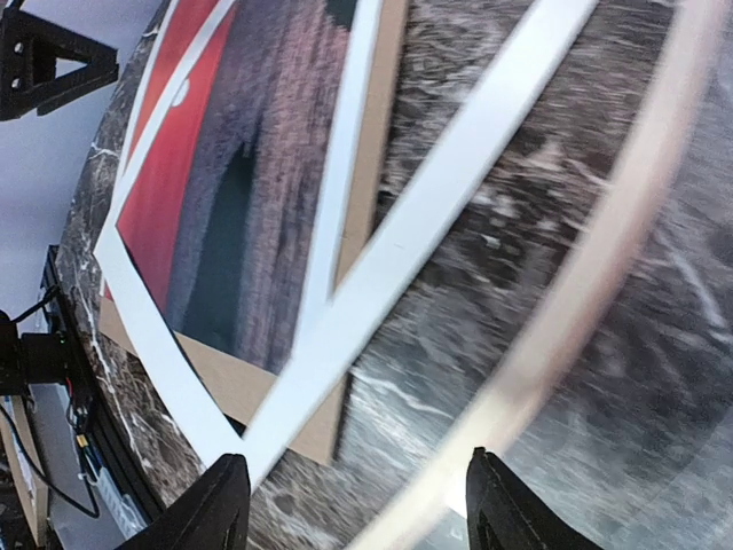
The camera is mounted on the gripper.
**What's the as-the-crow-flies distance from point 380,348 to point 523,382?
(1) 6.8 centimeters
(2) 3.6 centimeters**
1

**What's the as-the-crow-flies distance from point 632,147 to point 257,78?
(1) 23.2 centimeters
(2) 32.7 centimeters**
1

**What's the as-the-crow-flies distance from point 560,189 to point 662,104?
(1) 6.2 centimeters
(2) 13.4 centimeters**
1

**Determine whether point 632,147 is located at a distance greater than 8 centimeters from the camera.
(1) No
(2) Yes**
2

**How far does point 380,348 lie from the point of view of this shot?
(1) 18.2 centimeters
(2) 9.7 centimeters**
1

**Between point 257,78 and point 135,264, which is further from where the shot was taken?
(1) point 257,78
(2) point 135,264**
2

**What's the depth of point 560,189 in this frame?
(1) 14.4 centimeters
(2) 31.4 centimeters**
1

